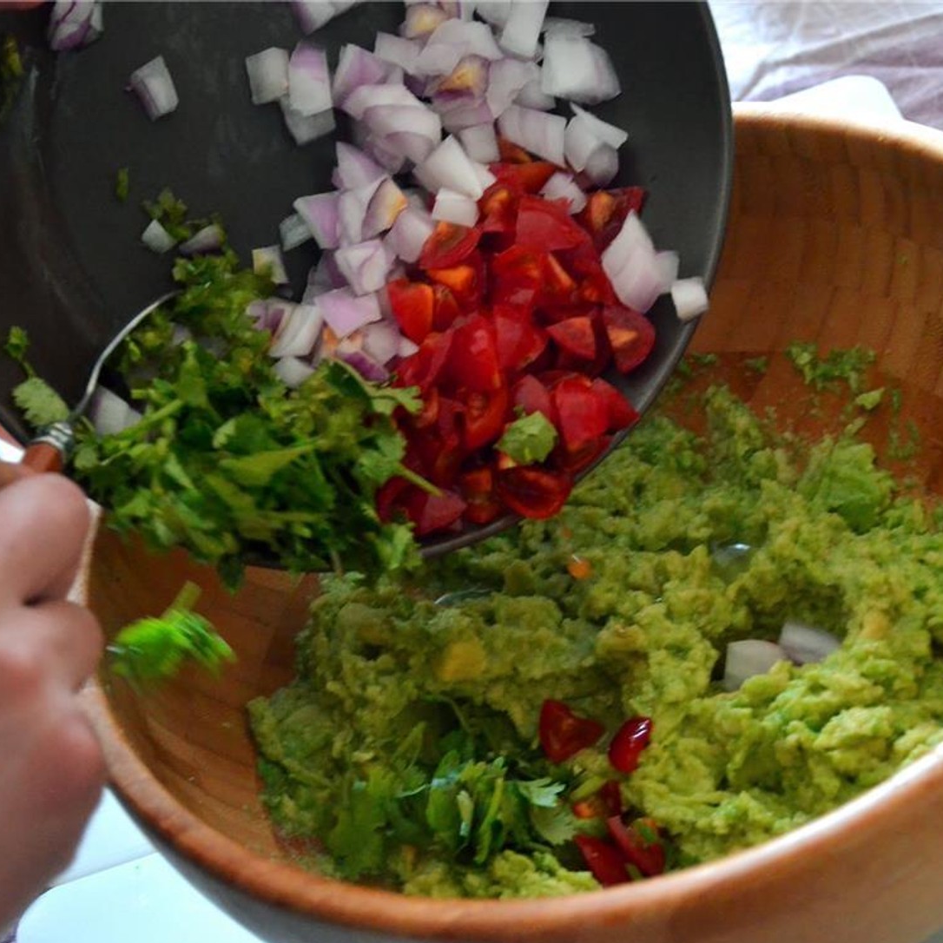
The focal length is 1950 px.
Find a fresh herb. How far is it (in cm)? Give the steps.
Location: (169, 642)
Opposite edges: (113, 662), (213, 628)
Size in the image = sqrt((213 - 113)^2 + (662 - 628)^2) = 106 px
Real size: about 2.7 cm
Distance from the camera = focal length * real size / size in the image = 1950 * 2.7 / 106 = 49.7 cm
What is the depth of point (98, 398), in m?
0.50
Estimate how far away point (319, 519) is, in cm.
48.7
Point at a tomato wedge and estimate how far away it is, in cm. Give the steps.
Location: (533, 491)
Opposite edges: (497, 487), (569, 494)
Size in the image = sqrt((569 - 497)^2 + (494 - 487)^2) = 72 px
Real size: about 1.9 cm
Distance from the camera = focal length * real size / size in the image = 1950 * 1.9 / 72 = 51.5 cm
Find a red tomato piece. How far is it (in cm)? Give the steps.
Location: (578, 412)
Opposite edges: (571, 374), (584, 445)
Size in the image = sqrt((584 - 571)^2 + (445 - 374)^2) = 72 px
Real size: about 1.9 cm
Distance from the camera = focal length * real size / size in the image = 1950 * 1.9 / 72 = 51.5 cm
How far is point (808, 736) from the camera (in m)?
0.49
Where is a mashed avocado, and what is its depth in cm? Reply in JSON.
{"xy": [635, 646], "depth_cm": 53.1}
